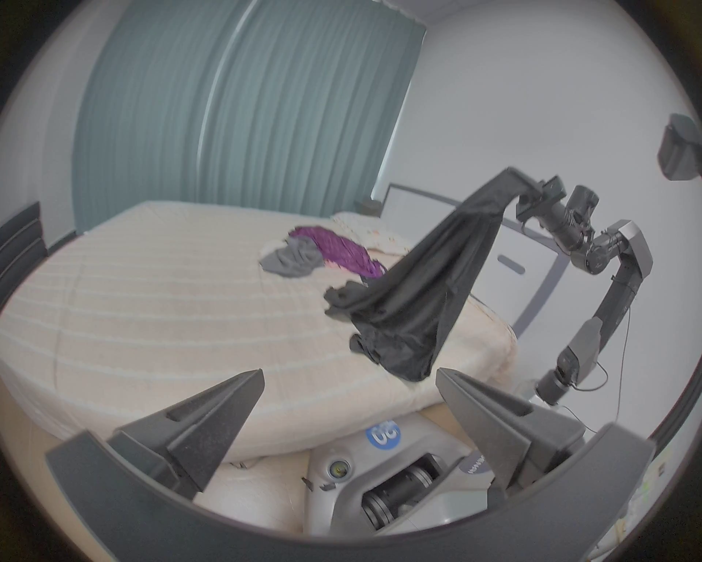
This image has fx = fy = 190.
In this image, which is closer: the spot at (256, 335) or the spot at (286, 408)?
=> spot at (286, 408)
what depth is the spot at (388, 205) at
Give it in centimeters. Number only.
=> 159.5
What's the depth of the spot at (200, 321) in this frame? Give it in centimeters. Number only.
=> 35.5
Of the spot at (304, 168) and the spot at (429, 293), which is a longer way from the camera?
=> spot at (304, 168)
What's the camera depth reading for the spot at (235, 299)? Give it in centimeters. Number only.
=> 45.3
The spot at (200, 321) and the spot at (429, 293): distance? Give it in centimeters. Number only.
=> 50.7
